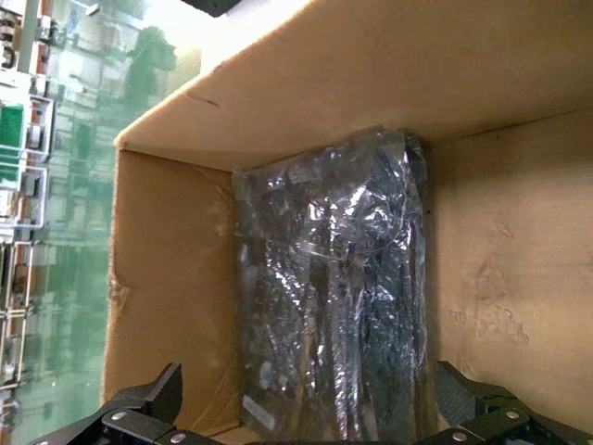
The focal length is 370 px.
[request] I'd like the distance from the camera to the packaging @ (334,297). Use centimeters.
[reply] 26 cm.
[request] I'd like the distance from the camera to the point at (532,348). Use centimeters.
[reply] 20 cm.
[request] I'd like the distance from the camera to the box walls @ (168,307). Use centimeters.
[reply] 28 cm.
